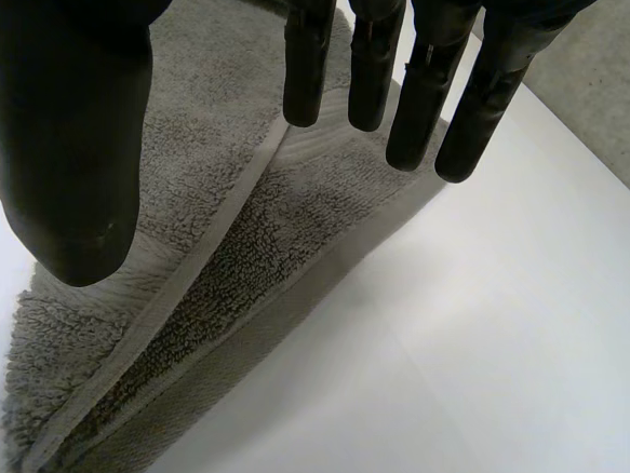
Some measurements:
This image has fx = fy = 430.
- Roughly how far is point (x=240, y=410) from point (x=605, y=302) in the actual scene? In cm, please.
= 31.3
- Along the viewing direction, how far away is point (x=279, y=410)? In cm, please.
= 16.2
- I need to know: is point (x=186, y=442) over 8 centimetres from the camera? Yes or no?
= Yes.
